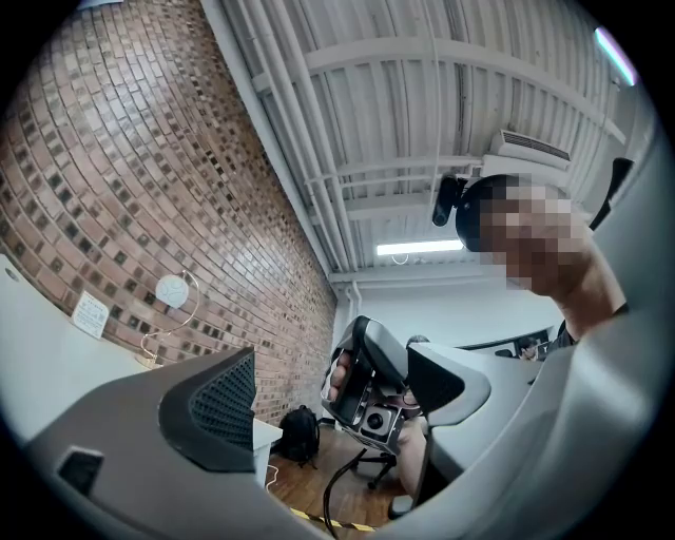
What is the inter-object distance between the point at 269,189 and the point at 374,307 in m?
2.60

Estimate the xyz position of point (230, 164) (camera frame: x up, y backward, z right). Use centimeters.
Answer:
(67.5, -84.3, -67.7)

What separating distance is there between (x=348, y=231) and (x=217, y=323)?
1.73m

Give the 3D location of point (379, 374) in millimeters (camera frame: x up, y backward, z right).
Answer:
(-127, -159, 54)

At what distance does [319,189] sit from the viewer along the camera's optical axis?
1.66 meters

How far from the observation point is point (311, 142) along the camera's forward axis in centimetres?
123.0

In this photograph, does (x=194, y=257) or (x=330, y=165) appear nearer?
(x=194, y=257)

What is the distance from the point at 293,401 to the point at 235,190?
204.9cm

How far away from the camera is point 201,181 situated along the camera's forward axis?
665 millimetres

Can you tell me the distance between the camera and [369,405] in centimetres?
16.3

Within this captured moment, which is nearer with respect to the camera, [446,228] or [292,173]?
[292,173]

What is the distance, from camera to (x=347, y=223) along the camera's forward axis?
1939 millimetres

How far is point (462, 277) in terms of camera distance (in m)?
2.57

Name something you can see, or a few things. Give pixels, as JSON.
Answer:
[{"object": "black backpack", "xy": [297, 432]}]

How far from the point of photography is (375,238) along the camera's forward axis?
2.63m

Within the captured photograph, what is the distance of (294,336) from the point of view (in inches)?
62.42

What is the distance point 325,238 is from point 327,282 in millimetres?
752

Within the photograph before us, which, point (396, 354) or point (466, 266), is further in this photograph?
point (466, 266)
